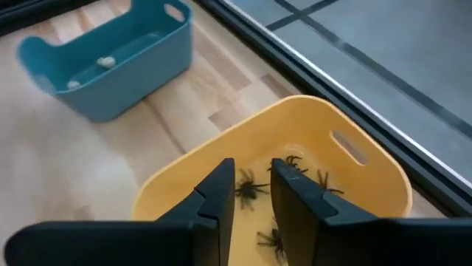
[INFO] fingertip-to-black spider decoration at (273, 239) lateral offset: Right: 0.7 in
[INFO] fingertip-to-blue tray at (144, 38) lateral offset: Left: 4.9 in
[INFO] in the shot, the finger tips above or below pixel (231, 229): Above
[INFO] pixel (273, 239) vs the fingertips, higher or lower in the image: Lower
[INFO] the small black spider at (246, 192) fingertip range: 3.6 in
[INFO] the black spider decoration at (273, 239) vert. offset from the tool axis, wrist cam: Down: 3.2 in
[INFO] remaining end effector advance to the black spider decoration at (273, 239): 1.6 in
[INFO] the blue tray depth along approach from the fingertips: 9.0 in
